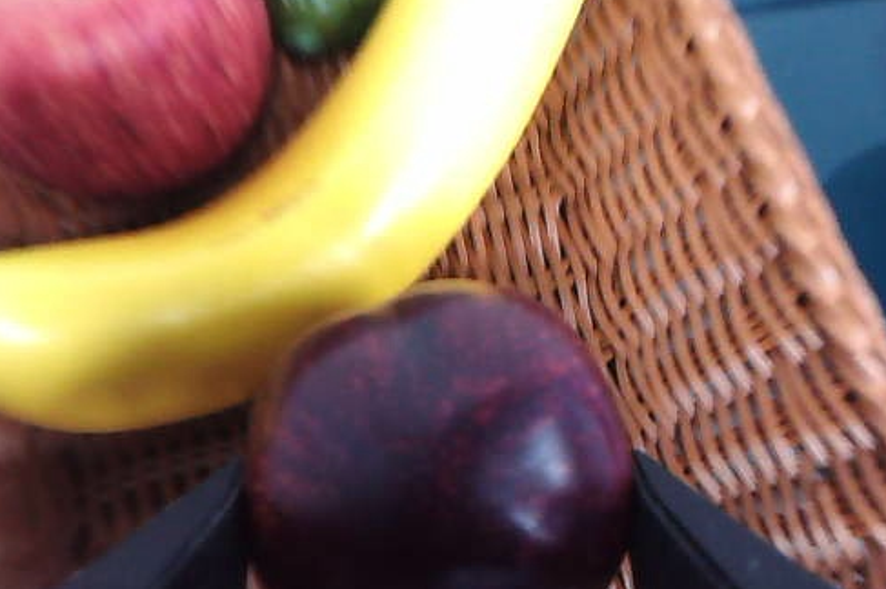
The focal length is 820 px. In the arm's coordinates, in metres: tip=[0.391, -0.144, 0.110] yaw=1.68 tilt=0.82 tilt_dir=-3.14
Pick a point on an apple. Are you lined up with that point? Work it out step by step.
Apple: pixel (86, 8)
Spot straight below the gripper: (447, 479)
Gap right in the picture ≈ -0.065 m
Gap up in the picture ≈ 0.085 m
Picture right, in the arm's axes = (cos(yaw), sin(yaw)) = (cos(1.68), sin(1.68)) = (-0.109, 0.994)
Picture up, in the arm's axes = (-sin(yaw), cos(yaw)) = (-0.994, -0.109)
Move = gap right * picture right + gap up * picture up = -0.065 * (-0.109, 0.994) + 0.085 * (-0.994, -0.109) = (-0.077, -0.074) m
Goal = tip + move = (0.391, -0.144) + (-0.077, -0.074) = (0.314, -0.218) m
Distance to move = sqrt((-0.077)^2 + (-0.074)^2) = 0.107 m
Lined up (within 0.02 m)? 0.107 >= 0.02, so no
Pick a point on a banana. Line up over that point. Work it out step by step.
Banana: pixel (150, 326)
Spot straight below the gripper: (447, 479)
Gap right in the picture ≈ -0.052 m
Gap up in the picture ≈ 0.032 m
Picture right, in the arm's axes = (cos(yaw), sin(yaw)) = (cos(1.68), sin(1.68)) = (-0.109, 0.994)
Picture up, in the arm's axes = (-sin(yaw), cos(yaw)) = (-0.994, -0.109)
Move = gap right * picture right + gap up * picture up = -0.052 * (-0.109, 0.994) + 0.032 * (-0.994, -0.109) = (-0.026, -0.055) m
Goal = tip + move = (0.391, -0.144) + (-0.026, -0.055) = (0.365, -0.199) m
Distance to move = sqrt((-0.026)^2 + (-0.055)^2) = 0.061 m
Lined up to begin with (within 0.02 m)? 0.061 >= 0.02, so no
